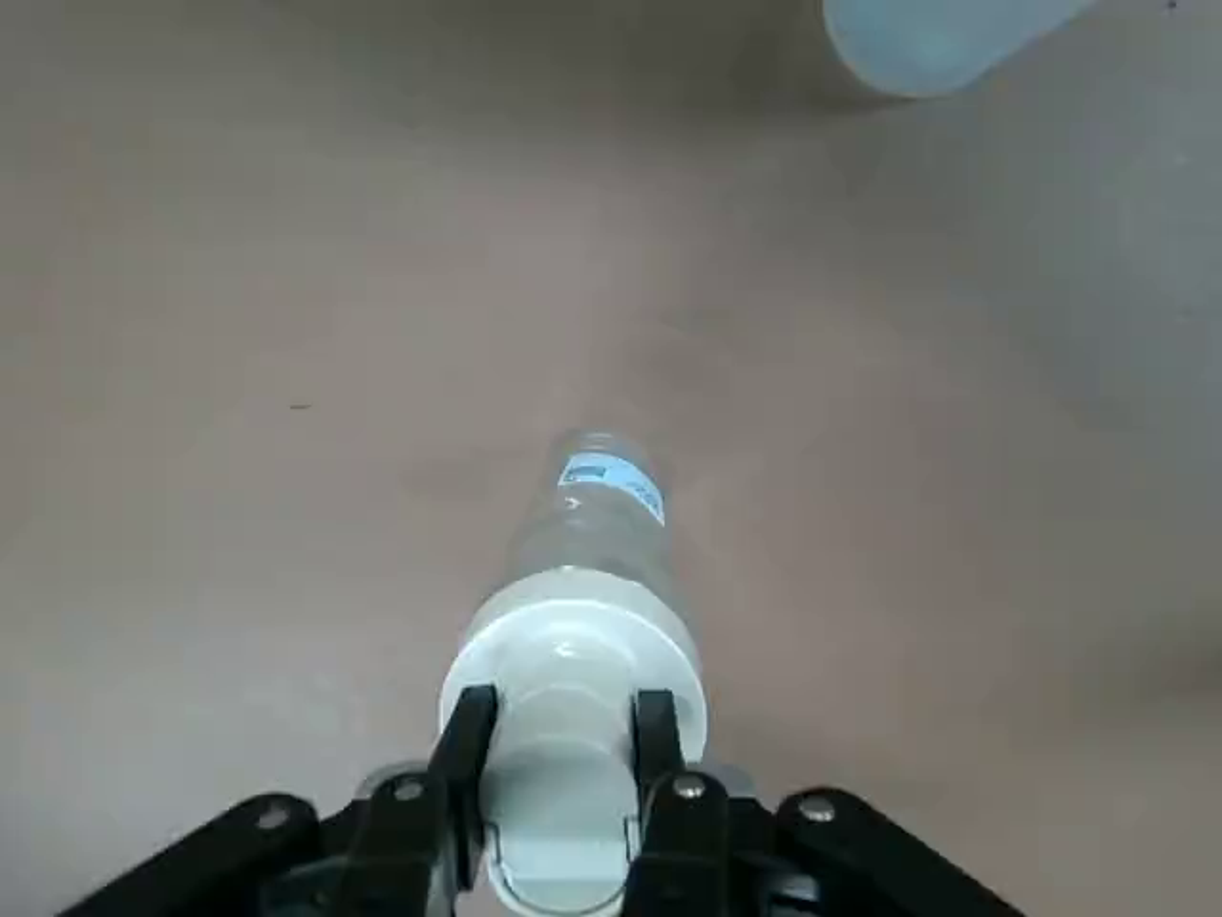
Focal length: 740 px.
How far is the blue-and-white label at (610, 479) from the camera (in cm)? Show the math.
Real size ≈ 4.3 cm
Edge pixels: (566, 463), (661, 498)
Apparent size = sqrt((661 - 566)^2 + (498 - 463)^2) = 101 px
Depth = focal length * real size / apparent size = 740 * 4.3 / 101 = 31.5 cm
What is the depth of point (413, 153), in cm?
34.4
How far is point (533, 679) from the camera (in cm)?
14.3
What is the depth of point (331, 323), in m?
0.36
